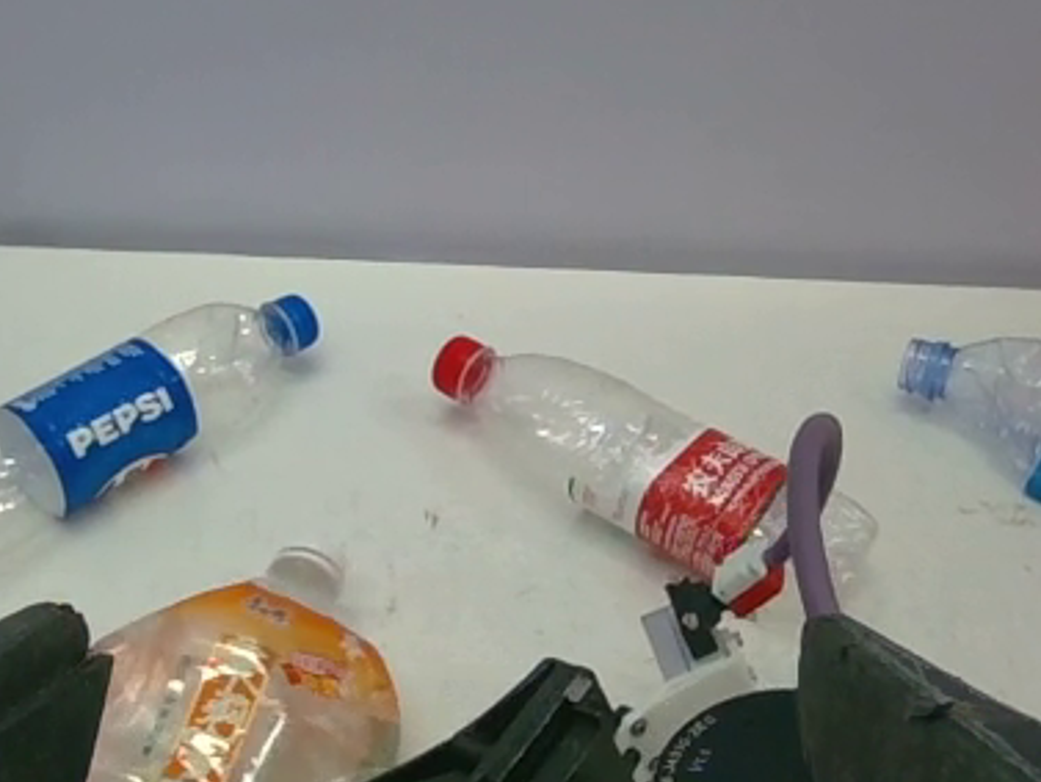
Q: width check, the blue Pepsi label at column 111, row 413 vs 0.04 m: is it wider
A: yes
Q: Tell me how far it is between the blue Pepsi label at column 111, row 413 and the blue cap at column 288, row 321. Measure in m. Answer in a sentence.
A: The vector from the blue Pepsi label at column 111, row 413 to the blue cap at column 288, row 321 has a length of 0.120 m.
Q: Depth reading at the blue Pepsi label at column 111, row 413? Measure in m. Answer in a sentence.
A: The blue Pepsi label at column 111, row 413 is at a depth of 0.551 m.
